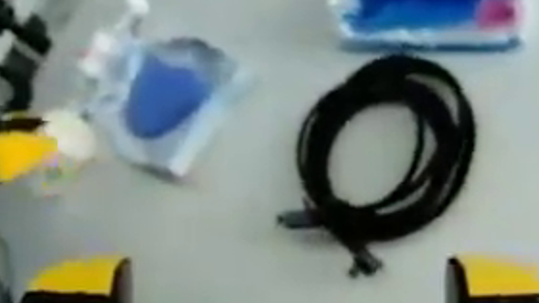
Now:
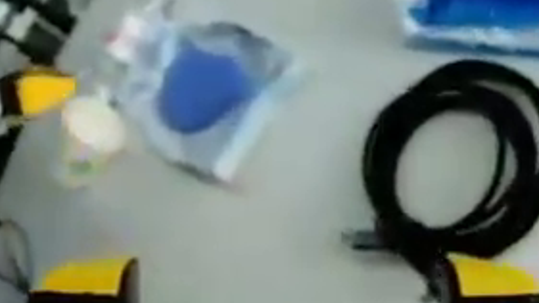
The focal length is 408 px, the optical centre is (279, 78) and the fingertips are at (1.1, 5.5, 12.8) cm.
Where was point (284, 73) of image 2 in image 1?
[233, 80]
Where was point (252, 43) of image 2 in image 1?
[208, 54]
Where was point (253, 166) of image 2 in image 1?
[205, 164]
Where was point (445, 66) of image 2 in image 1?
[373, 63]
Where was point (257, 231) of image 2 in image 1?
[209, 221]
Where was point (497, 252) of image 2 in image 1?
[419, 227]
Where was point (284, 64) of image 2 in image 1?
[233, 71]
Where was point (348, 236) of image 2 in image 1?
[283, 218]
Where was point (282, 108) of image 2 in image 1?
[232, 111]
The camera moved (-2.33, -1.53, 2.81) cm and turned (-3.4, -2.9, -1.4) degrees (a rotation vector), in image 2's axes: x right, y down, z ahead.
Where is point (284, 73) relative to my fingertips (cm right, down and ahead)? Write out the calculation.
Same point in image 1: (233, 80)
Lens distortion: small
Corrected for the turn = (233, 80) rotated by (3.4, 2.9, 1.4) degrees = (254, 55)
Disparity in x = 254 - 284 = -30 px
Pixels from centre = 254 - 279 = -25 px
Depth = (focal length × move right - pixels from centre × move ahead) / disparity = (408 × (-2.33) - (-25) × 2.81) / (-30) = (-950.64 - (-70.25)) / (-30) = -880.39 / (-30) = 29.3 cm
Right of the camera = (x - centre x) × depth / focal length = (284 - 279) × 29.3 / 408 = 0.4 cm
Down from the camera = (y - centre y) × depth / focal length = (73 - 78) × 29.3 / 408 = -0.4 cm
Offset = (right, down, depth) - fingertips = (0.4, -0.4, 29.3) - (1.1, 5.5, 12.8) = (-0.7, -5.9, 16.5) cm
Would the fingertips close on that exact spot? no
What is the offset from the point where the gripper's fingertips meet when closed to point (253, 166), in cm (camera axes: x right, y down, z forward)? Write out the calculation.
Same point in image 1: (205, 164)
Lens distortion: small
Corrected for the turn = (205, 164) rotated by (3.4, 2.9, 1.4) degrees = (225, 137)
Disparity in y = 137 - 166 = -29 px
Pixels from centre = 137 - 78 = 59 px
Depth = (focal length × move down - pixels from centre × move ahead) / disparity = (408 × (-1.53) - 59 × 2.81) / (-29) = (-624.24 - 165.79) / (-29) = -790.03 / (-29) = 27.2 cm
Right of the camera = (x - centre x) × depth / focal length = (253 - 279) × 27.2 / 408 = -1.7 cm
Down from the camera = (y - centre y) × depth / focal length = (166 - 78) × 27.2 / 408 = 5.9 cm
Offset = (right, down, depth) - fingertips = (-1.7, 5.9, 27.2) - (1.1, 5.5, 12.8) = (-2.8, 0.4, 14.4) cm
Would the fingertips close on that exact spot? no
